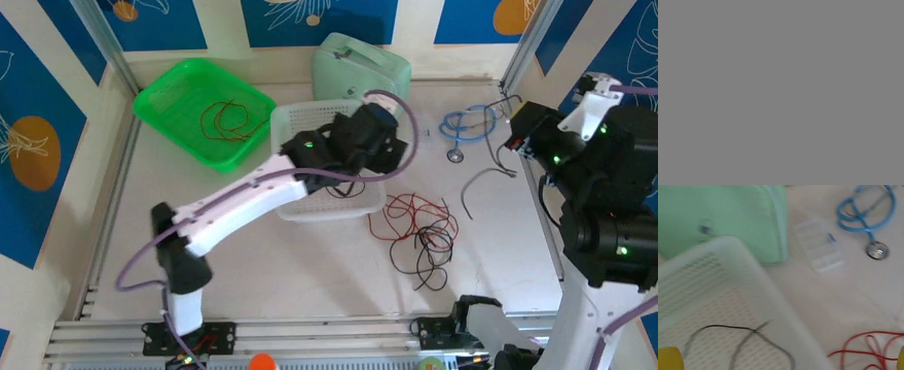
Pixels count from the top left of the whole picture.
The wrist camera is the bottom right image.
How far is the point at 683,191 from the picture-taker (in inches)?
11.86

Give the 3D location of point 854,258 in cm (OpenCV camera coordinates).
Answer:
(15.3, -4.0, 45.8)

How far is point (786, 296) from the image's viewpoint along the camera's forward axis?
1.421ft

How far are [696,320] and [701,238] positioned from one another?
15.5 centimetres

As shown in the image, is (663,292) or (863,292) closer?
(663,292)

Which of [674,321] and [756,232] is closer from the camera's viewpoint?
[756,232]

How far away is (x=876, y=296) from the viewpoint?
41.3 centimetres

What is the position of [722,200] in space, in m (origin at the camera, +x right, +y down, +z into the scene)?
(-0.082, -0.109, 0.314)

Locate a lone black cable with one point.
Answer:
(791, 366)

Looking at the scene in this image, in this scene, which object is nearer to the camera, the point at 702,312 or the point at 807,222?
the point at 702,312

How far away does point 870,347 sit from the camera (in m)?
0.370

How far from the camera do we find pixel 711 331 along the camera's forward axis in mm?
408

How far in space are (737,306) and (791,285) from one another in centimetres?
11.4

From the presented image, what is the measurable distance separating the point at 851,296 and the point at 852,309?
1.03 inches

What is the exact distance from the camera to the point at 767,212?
0.328m

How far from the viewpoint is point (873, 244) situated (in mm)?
463

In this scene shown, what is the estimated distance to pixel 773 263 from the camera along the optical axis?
45.7cm

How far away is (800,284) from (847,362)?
16.5 cm
